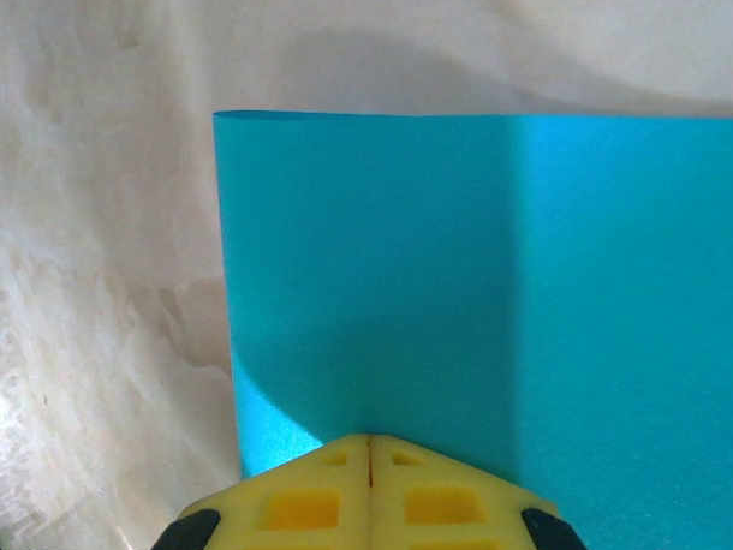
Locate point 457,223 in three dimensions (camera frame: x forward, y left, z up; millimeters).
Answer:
(70, -13, 8)

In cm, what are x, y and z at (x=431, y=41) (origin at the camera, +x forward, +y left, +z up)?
(7.1, -1.0, 3.5)

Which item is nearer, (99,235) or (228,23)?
(228,23)

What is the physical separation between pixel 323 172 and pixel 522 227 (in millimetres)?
35

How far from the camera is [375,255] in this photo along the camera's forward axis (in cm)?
7.9

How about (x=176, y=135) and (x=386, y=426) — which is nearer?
(x=386, y=426)

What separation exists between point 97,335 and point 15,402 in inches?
5.62

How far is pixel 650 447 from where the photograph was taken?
6.2cm

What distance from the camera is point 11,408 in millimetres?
269

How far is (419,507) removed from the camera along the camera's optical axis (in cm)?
7.2

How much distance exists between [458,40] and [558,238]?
3.2 cm

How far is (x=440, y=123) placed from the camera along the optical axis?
0.228ft

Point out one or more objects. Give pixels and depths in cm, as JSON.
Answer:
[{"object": "paper", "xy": [379, 264], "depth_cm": 7.9}]

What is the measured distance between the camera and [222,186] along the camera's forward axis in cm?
10.2

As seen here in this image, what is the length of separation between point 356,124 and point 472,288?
3.3 cm

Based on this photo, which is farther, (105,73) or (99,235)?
(99,235)

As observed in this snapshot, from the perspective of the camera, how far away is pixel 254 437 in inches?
4.39

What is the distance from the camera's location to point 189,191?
118 millimetres
